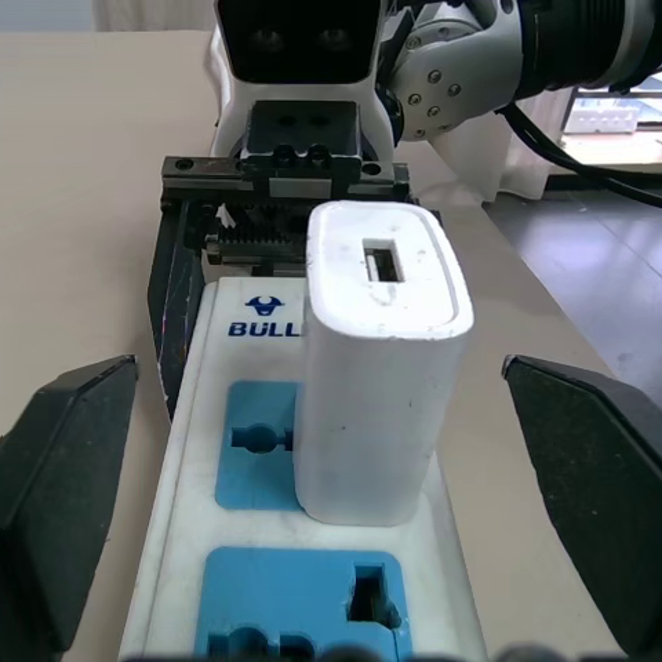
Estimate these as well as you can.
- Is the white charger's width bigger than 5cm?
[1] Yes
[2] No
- 2
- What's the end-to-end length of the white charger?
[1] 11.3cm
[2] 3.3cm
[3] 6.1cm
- 3
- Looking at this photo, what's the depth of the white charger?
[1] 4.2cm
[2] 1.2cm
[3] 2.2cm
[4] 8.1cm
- 4
